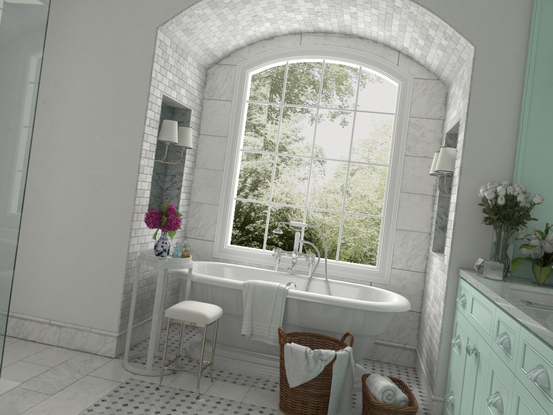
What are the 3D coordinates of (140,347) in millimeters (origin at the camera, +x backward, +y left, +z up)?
(-4252, 1212, -1424)

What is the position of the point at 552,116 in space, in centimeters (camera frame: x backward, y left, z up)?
(-331, -191, 49)

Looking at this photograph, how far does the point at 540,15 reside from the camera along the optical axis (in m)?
3.35

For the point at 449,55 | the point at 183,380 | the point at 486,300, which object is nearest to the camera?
the point at 486,300

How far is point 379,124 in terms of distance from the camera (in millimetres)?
9799

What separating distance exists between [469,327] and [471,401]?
17.2 inches

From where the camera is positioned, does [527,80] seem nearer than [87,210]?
Yes

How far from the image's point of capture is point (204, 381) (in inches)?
146

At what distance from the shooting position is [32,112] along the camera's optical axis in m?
2.77

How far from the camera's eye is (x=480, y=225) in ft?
11.2

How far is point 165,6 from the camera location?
397 cm

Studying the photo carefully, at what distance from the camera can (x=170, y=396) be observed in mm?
3354

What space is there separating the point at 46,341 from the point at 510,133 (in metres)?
4.04

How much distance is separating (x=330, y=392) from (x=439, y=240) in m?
1.79

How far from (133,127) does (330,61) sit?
2.17 metres

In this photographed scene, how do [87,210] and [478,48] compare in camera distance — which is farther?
[87,210]

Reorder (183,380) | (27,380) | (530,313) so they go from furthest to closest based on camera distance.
(183,380) > (27,380) > (530,313)

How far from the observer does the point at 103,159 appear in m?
4.02

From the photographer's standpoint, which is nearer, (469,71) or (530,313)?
(530,313)

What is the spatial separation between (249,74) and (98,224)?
222 centimetres

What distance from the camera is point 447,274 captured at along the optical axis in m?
3.45

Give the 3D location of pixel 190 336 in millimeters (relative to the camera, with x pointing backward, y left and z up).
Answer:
(-4750, 850, -1479)

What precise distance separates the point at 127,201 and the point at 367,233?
6.62 m
